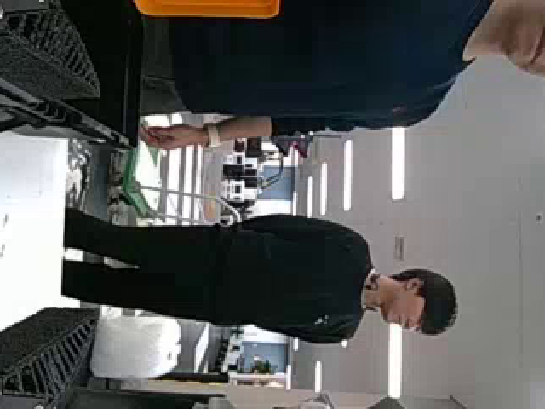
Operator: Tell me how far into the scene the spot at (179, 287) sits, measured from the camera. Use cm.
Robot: Depth: 132.3 cm.
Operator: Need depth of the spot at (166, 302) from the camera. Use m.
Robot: Close to 1.343 m.
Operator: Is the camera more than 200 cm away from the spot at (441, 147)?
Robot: Yes
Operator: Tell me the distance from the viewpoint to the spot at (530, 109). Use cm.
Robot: The camera is 247.4 cm from the spot at (530, 109).
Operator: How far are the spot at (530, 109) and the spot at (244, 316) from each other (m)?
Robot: About 2.292 m.
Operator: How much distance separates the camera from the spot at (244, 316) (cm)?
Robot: I'd say 134.0 cm.
